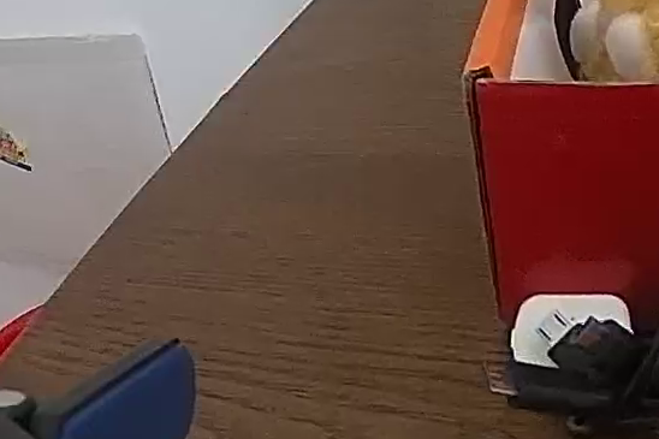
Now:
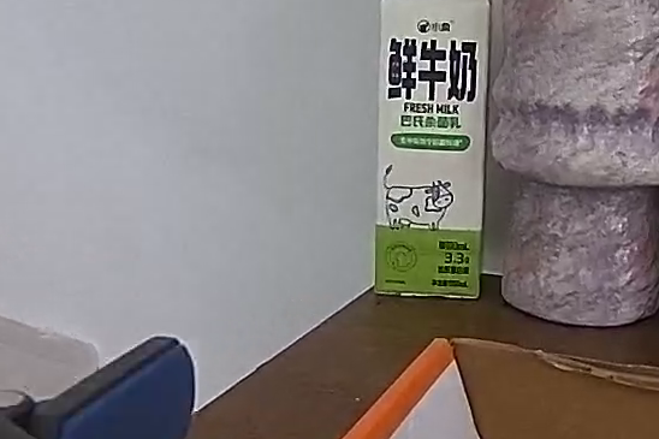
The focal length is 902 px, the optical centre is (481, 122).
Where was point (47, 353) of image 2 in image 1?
[93, 56]
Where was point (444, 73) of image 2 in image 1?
out of view
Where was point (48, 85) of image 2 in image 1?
out of view
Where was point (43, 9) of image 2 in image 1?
out of view
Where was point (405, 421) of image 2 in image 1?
out of view
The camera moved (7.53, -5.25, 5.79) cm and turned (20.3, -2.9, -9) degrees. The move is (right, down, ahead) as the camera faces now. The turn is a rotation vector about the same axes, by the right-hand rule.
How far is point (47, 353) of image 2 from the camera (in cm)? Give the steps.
Same point in image 1: (93, 56)
Lens distortion: too large to triangulate
Estimated depth ≈ 86.1 cm
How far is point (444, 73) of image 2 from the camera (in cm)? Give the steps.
Same point in image 1: out of view, so can't triangulate
Estimated depth ≈ 59.1 cm
